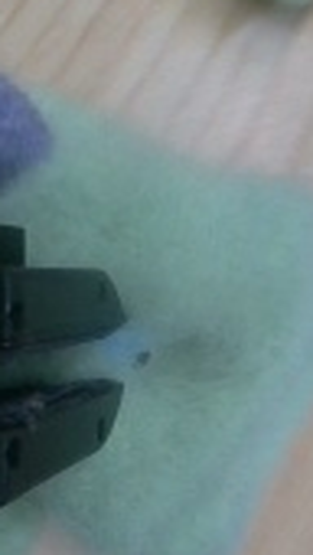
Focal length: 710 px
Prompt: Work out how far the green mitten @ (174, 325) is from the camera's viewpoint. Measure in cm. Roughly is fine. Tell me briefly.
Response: Its depth is about 9 centimeters.

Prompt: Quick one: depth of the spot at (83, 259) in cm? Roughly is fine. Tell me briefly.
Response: It's about 9 centimeters away.

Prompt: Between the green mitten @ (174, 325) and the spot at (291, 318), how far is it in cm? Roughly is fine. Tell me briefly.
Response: About 2 centimeters, straight-line.

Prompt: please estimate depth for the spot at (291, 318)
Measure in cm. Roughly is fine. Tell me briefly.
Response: About 10 centimeters from the camera.

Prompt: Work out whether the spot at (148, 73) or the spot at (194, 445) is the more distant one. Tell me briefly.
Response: The spot at (148, 73).

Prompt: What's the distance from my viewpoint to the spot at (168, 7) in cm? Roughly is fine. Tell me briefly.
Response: Maybe 14 centimeters.

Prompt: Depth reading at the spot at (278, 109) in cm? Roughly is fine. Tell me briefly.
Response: Looks like 15 centimeters.

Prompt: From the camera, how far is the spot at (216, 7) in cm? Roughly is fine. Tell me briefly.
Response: Around 14 centimeters.

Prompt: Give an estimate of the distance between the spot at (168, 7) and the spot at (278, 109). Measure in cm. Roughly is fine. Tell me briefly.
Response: My estimate is 3 centimeters.

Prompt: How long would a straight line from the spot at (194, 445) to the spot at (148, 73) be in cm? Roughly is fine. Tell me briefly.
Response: roughly 7 centimeters

